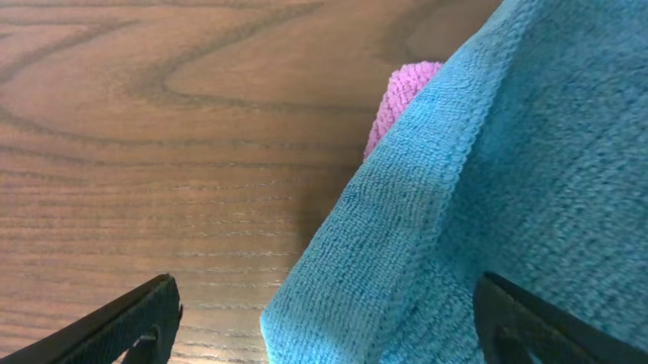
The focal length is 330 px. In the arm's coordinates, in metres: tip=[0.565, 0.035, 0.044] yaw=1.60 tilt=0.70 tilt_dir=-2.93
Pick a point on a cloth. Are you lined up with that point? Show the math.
Cloth: pixel (498, 186)
Where the gripper would land, going straight down: (326, 297)
Gap right in the image ≈ 0.060 m
Gap up in the image ≈ 0.038 m
Image right, in the arm's axes = (cos(yaw), sin(yaw)) = (cos(1.60), sin(1.60)) = (-0.029, 1.000)
Image up, in the arm's axes = (-sin(yaw), cos(yaw)) = (-1.000, -0.029)
Move = gap right × image right + gap up × image up = 0.060 × (-0.029, 1.000) + 0.038 × (-1.000, -0.029) = (-0.040, 0.059) m
New position = tip + move = (0.565, 0.035) + (-0.040, 0.059) = (0.525, 0.094) m
Length of the move = √((-0.040)² + 0.059²) = 0.071 m
Lined up (within 0.02 m)? 0.071 ≥ 0.02, so no
